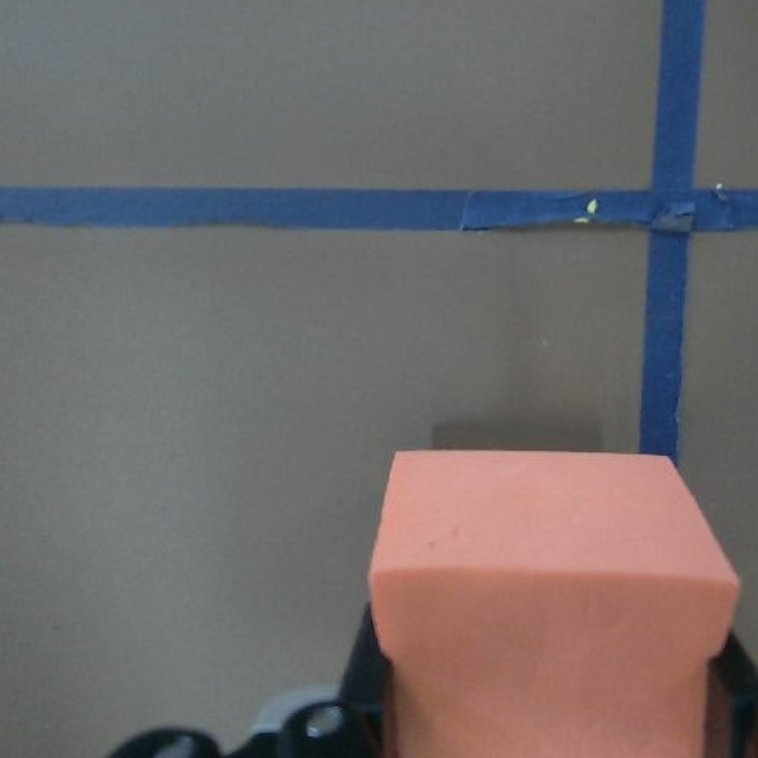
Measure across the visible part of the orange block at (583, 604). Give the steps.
Actual size ≈ 5.8 cm
Edge pixels: (373, 604), (733, 604)
Apparent size = 733 - 373 = 360 px
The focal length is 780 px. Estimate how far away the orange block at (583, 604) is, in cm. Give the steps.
Distance from the camera = focal length × actual size / apparent size = 780 × 5.8 / 360 = 12.6 cm
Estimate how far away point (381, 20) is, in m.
0.187
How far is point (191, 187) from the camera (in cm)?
19.3
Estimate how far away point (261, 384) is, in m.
0.197
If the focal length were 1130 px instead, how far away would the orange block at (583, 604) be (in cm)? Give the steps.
Distance from the camera = focal length × actual size / apparent size = 1130 × 5.8 / 360 = 18.2 cm
